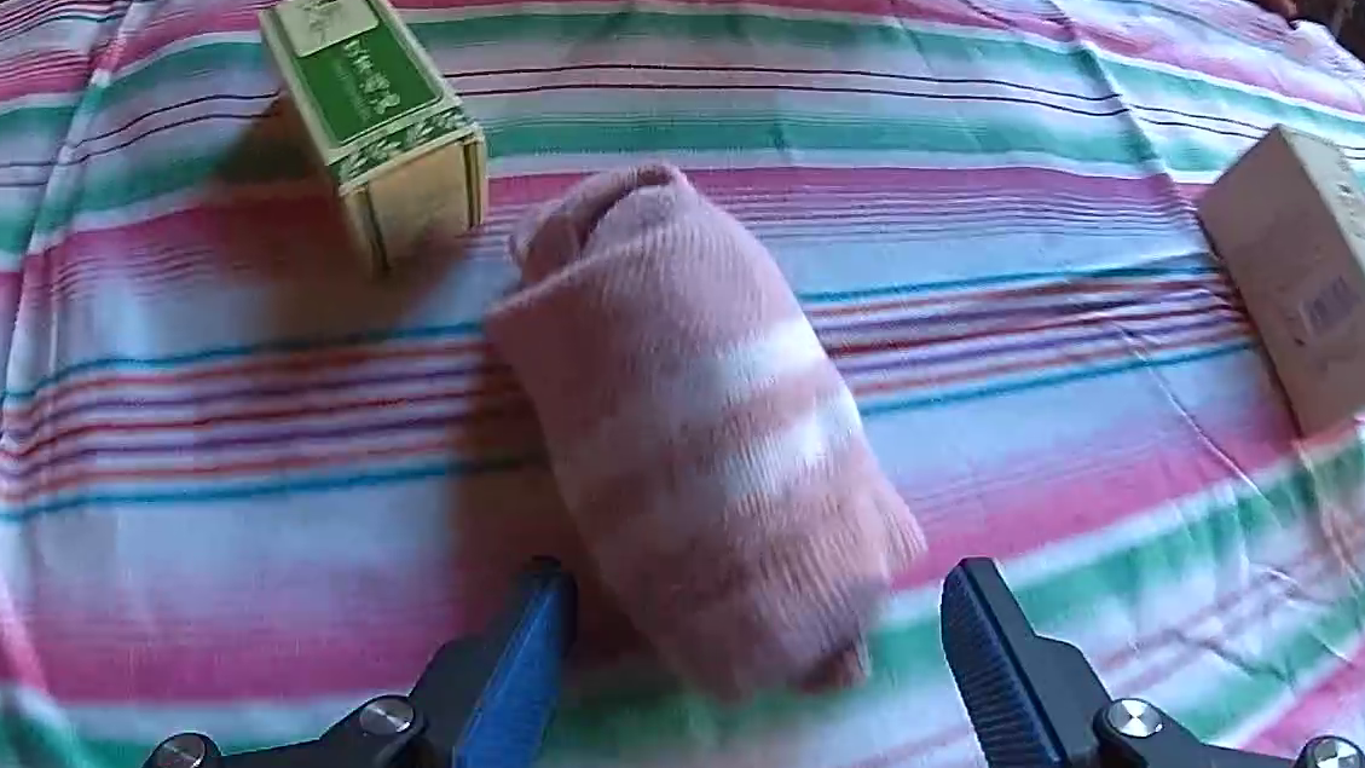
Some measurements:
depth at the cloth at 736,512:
10.4 cm
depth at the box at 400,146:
12.3 cm
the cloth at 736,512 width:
4.8 cm
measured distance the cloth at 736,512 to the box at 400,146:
9.1 cm
